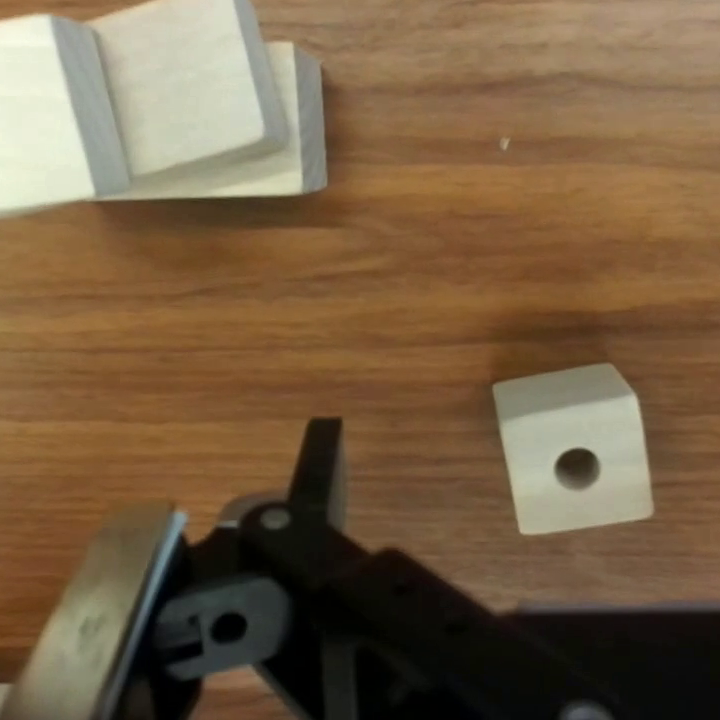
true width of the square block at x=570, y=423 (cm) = 3.0
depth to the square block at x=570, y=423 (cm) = 15.7
